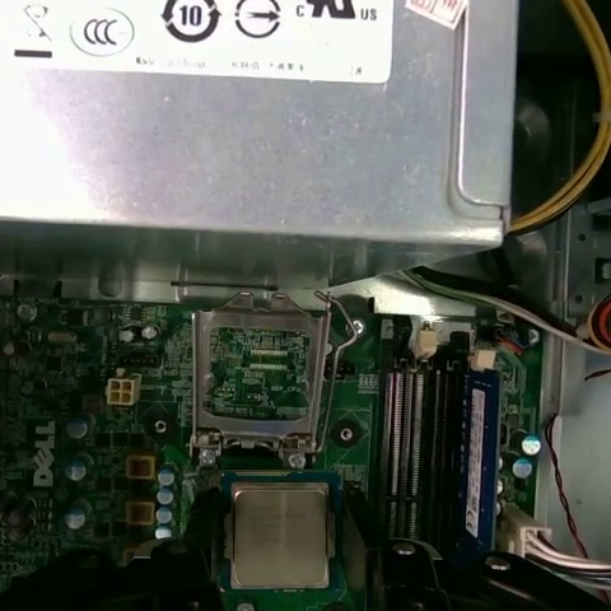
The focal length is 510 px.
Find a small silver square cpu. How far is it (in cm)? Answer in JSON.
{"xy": [279, 518], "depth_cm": 15.4}
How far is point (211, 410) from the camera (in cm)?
20.6
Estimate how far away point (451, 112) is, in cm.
6.4
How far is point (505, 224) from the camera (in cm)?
6.5
